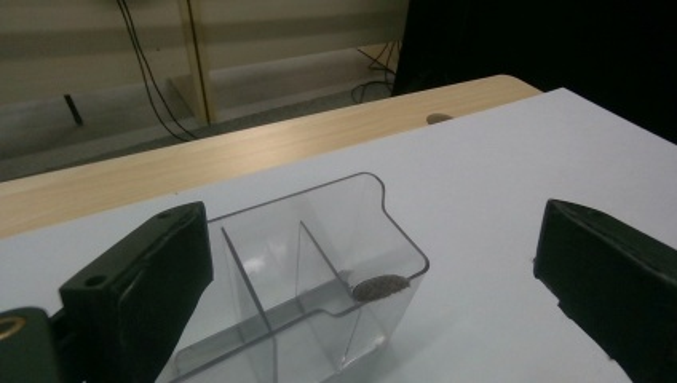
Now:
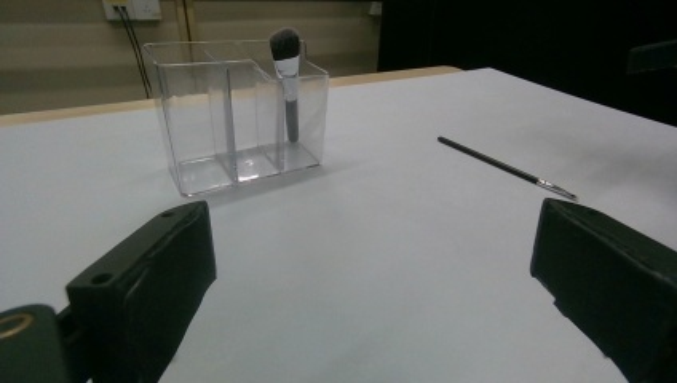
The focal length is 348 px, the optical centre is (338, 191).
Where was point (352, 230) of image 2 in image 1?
out of view
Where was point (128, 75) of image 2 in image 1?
[118, 41]
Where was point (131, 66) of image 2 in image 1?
[121, 30]
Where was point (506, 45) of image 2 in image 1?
[562, 27]
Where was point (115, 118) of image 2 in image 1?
[91, 228]
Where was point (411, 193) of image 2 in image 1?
out of view
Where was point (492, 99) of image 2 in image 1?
[582, 158]
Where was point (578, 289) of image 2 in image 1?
on the gripper
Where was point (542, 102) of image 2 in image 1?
[644, 164]
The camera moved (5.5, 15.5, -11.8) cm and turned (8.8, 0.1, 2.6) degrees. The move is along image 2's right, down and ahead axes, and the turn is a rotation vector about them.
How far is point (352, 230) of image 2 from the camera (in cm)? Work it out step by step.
Match in image 1: out of view, so can't triangulate
Estimated depth ≈ 25.5 cm
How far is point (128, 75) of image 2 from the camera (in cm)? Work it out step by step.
Match in image 1: (118, 41)
Lens distortion: small
Corrected for the turn = (118, 41) rotated by (-8.8, -0.1, -2.6) degrees = (123, 110)
Shift in y = 110 − 75 = 35 px
Pixels from centre = 110 − 191 = -81 px
Depth = (focal length × move down − pixels from centre × move ahead) / shift = (348 × 15.5 − (-81) × (-11.8)) / 35 = (5394 − 955.8) / 35 = 4438.2 / 35 = 126.8 cm
